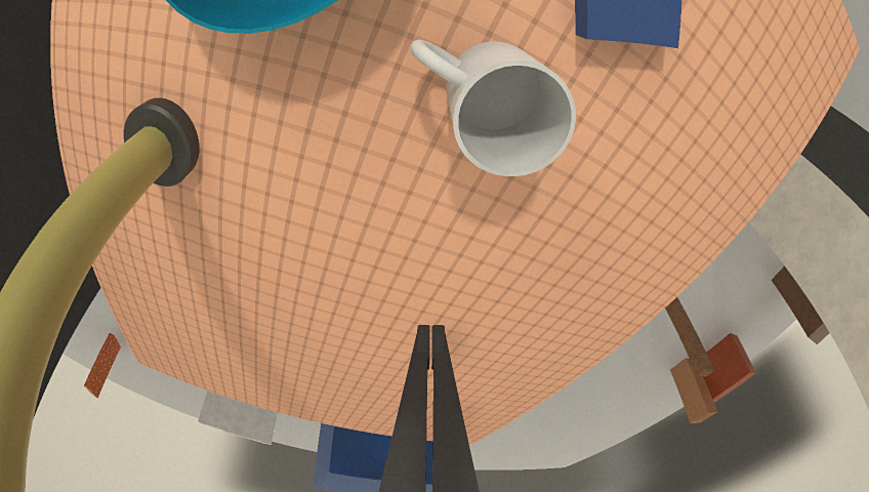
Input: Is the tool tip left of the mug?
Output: Yep
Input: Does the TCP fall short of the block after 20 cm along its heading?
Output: Nope
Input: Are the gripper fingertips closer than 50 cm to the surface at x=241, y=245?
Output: Yep
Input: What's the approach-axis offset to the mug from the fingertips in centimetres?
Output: 18.6
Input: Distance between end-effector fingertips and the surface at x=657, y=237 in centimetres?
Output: 34.8
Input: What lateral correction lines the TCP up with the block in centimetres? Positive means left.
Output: -14.3
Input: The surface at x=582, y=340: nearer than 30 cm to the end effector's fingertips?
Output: Nope
